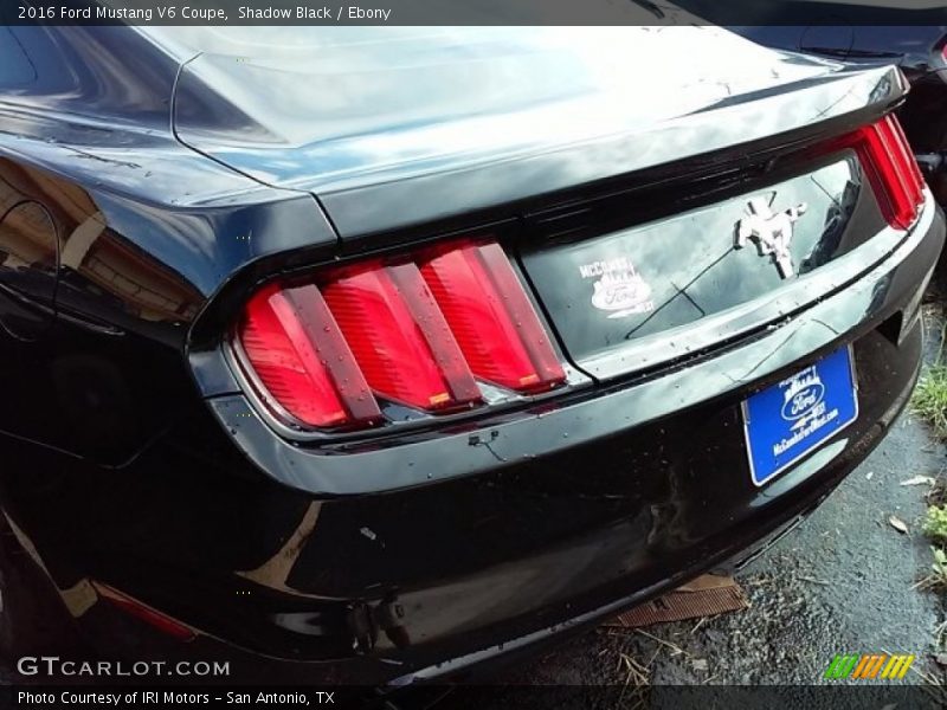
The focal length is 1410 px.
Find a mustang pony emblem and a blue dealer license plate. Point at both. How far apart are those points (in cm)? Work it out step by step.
Mustang pony emblem: pixel (770, 232), depth ≈ 229.5 cm
Blue dealer license plate: pixel (799, 414), depth ≈ 232.2 cm
Offset across the image ≈ 30.4 cm
Depth offset = 232.2 − 229.5 = 2.7 cm
Straight-line distance = √(offset across the image² + depth offset²) = √(30.4² + 2.7²) = 30.5 cm
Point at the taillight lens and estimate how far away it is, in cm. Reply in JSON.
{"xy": [397, 337], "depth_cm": 197.1}
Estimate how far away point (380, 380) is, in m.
1.973
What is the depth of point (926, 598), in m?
2.925
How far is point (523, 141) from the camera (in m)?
2.072
